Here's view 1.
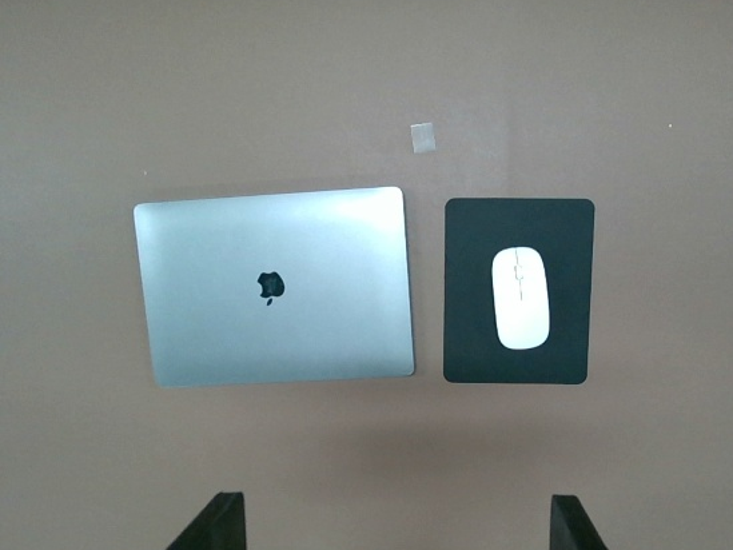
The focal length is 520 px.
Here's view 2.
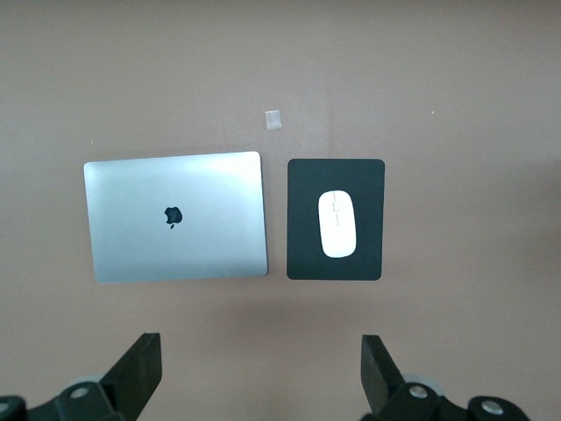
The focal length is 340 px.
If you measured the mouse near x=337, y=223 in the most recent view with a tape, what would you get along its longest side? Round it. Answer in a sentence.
The real-world length of the mouse near x=337, y=223 in the most recent view comes to approximately 11 centimeters.
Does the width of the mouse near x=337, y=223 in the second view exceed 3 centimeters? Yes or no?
yes
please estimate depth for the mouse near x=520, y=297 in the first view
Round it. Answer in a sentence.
The range from the camera to the mouse near x=520, y=297 in the first view is 57 centimeters.
